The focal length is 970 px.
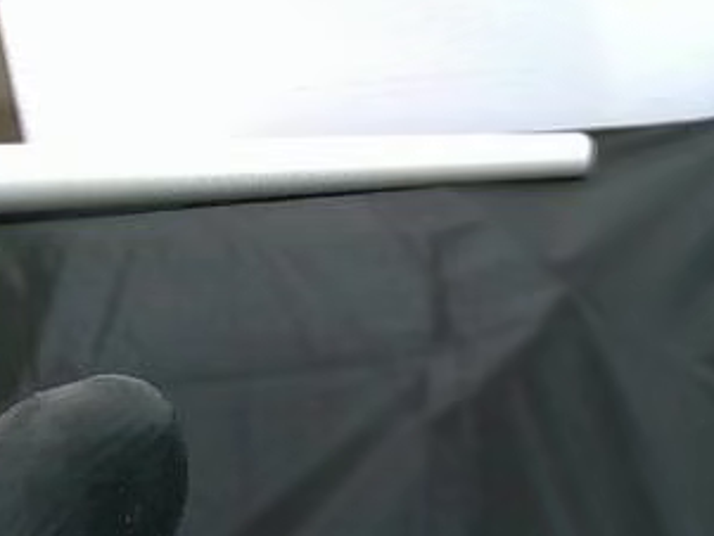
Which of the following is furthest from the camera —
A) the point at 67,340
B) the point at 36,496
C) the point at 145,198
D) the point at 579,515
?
the point at 145,198

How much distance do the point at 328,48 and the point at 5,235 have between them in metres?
0.255

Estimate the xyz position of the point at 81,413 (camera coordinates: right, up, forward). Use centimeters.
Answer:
(-2.3, -1.2, 8.2)

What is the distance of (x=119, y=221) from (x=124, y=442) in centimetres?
45.3

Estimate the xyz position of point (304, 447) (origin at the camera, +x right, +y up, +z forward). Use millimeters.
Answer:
(-18, -61, 325)

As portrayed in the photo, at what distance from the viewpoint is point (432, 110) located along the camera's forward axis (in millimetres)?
672

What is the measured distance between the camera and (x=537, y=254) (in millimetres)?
471

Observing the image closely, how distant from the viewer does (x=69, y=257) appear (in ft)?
1.556

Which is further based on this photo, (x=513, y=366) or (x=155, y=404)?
(x=513, y=366)

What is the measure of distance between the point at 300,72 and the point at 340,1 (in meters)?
0.051

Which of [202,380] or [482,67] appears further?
[482,67]

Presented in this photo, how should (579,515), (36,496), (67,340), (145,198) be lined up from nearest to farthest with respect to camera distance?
(36,496) → (579,515) → (67,340) → (145,198)

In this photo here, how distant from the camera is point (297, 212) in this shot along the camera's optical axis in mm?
550

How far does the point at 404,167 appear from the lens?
58.5 cm

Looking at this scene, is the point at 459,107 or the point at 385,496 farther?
the point at 459,107

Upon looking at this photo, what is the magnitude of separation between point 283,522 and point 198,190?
1.017 feet

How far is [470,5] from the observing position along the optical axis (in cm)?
65.8

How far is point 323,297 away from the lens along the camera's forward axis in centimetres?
43.9

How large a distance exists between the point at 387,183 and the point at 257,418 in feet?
0.899

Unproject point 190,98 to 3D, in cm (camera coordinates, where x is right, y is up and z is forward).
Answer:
(-10.7, 10.8, 64.2)

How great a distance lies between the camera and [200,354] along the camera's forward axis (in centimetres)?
38.8

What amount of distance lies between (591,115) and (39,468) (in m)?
0.660

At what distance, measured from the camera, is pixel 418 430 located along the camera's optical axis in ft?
1.088
